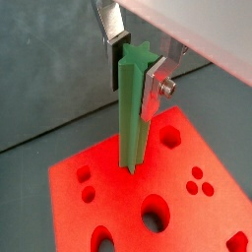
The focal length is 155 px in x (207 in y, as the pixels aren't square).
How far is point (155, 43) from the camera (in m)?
0.38
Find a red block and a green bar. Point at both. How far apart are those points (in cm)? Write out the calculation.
Red block: at (118, 212), depth ≈ 19.2 cm
Green bar: at (131, 114), depth ≈ 15.9 cm
Gap in the image plane ≈ 9.0 cm
Depth gap = 19.2 - 15.9 = 3.3 cm
Total distance = √(gap in the image plane² + depth gap²) = √(9.0² + 3.3²) = 9.6 cm
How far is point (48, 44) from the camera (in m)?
0.32
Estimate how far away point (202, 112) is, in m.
0.34
